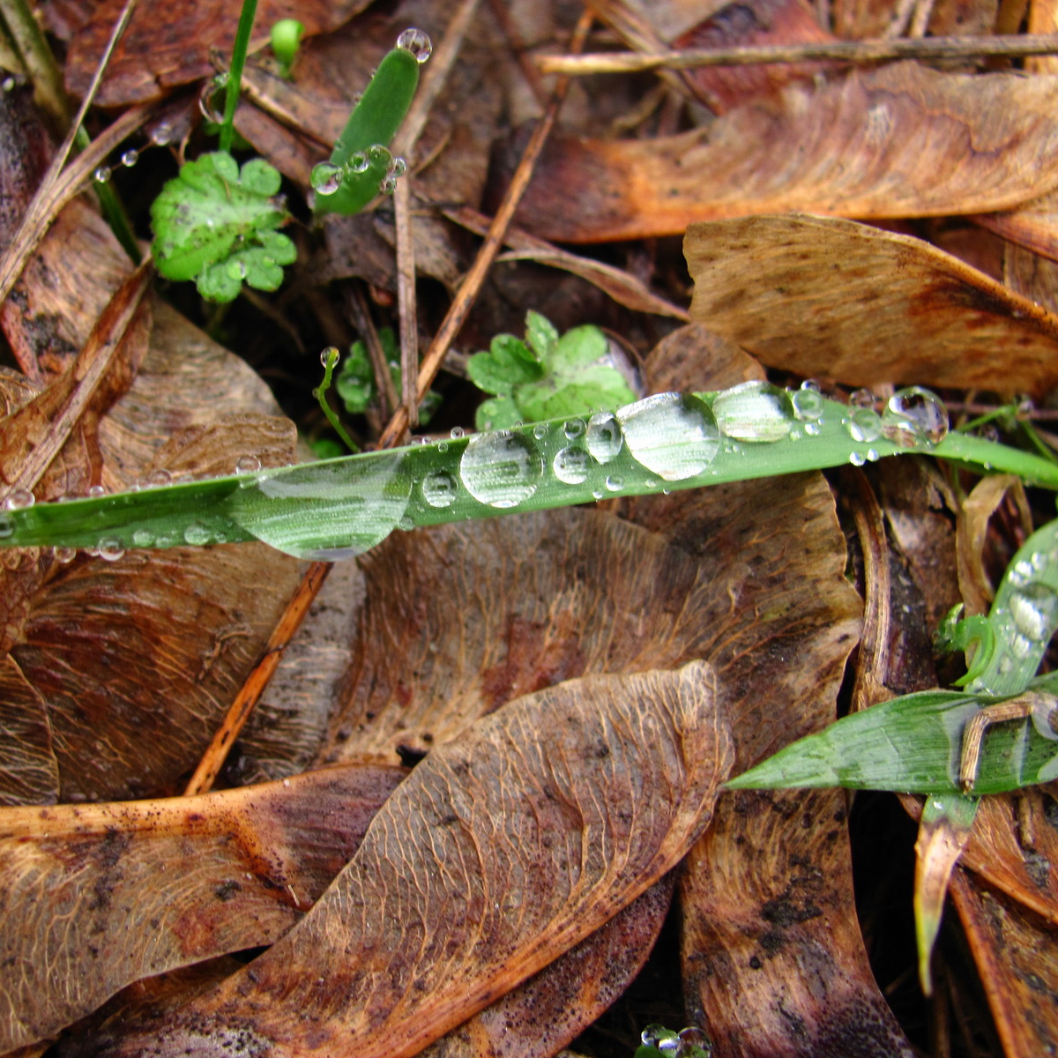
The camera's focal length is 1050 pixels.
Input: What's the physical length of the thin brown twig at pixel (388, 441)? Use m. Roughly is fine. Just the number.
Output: 0.05
